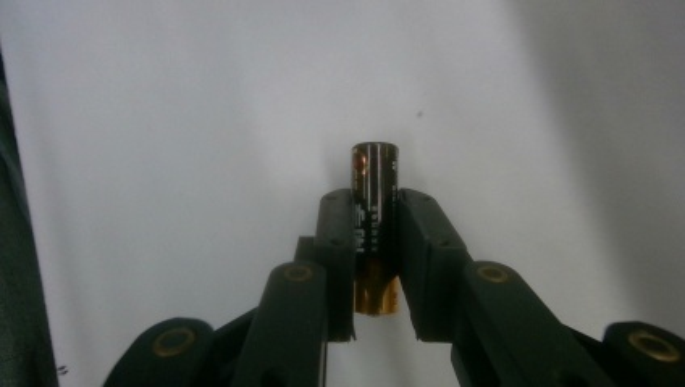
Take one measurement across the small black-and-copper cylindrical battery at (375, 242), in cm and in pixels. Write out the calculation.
True span ~ 4.4 cm
Edge pixels: (374, 142), (376, 315)
Apparent span = sqrt((376 - 374)**2 + (315 - 142)**2) = 173 px
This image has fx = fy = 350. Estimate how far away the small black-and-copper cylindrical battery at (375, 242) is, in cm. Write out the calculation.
Distance = focal length * true span / apparent span = 350 * 4.4 / 173 = 8.9 cm
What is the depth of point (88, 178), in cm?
12.6
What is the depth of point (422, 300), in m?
0.072
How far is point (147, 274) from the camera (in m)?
0.121
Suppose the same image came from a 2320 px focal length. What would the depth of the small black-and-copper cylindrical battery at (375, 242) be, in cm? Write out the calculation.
Distance = focal length * true span / apparent span = 2320 * 4.4 / 173 = 59.0 cm
